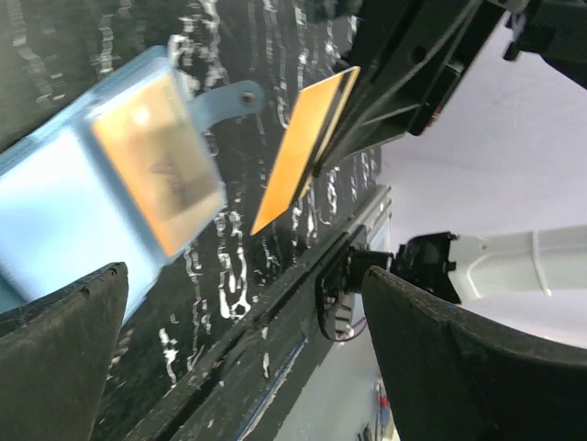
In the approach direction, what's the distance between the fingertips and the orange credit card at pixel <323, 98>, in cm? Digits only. 8.4
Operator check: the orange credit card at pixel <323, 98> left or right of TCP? right
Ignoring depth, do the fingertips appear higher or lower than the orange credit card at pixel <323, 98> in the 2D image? lower
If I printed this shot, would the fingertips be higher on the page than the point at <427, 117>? no
